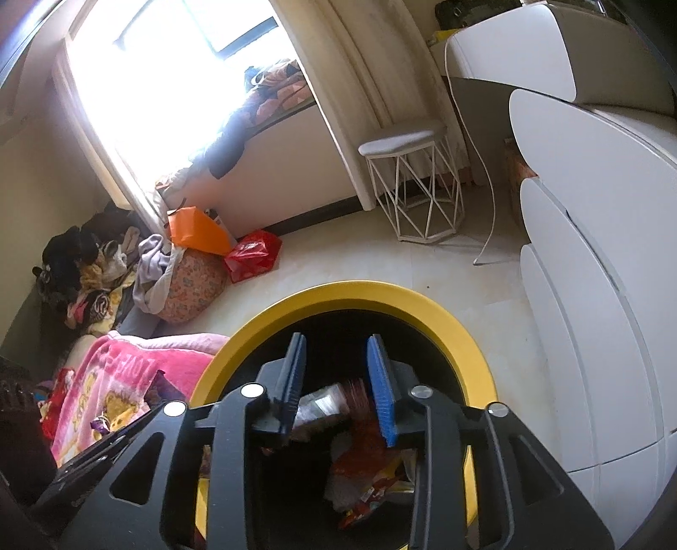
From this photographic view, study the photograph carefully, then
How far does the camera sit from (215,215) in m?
1.53

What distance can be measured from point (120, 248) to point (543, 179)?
2115mm

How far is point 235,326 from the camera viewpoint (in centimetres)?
118.8

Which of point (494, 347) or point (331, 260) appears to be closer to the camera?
point (494, 347)

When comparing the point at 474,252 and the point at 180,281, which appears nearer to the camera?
the point at 474,252

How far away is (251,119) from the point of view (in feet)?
3.58

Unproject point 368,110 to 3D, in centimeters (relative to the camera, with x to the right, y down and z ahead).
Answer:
(13.1, -71.3, 93.3)

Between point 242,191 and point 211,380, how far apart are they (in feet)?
4.66

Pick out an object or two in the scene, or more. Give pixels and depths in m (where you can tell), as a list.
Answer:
- bin [381, 288]: 0.219 m
- blurred wrapper [322, 402]

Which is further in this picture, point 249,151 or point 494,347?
point 249,151

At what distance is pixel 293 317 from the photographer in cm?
26.0

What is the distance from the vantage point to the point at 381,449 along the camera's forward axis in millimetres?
256

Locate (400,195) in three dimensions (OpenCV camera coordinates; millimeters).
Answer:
(275, -362, 1074)

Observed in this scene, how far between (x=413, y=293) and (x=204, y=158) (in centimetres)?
153.6

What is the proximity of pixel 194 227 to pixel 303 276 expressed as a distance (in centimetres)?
73.3

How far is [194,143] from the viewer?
4.293 feet

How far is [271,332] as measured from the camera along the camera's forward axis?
0.858 ft

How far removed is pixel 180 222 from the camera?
1.29 meters
